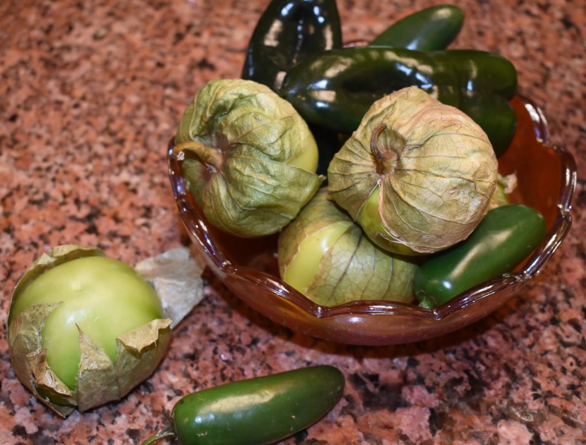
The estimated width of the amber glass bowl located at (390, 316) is 13.5 cm.
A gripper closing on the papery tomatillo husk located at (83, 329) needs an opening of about 6.3 cm.
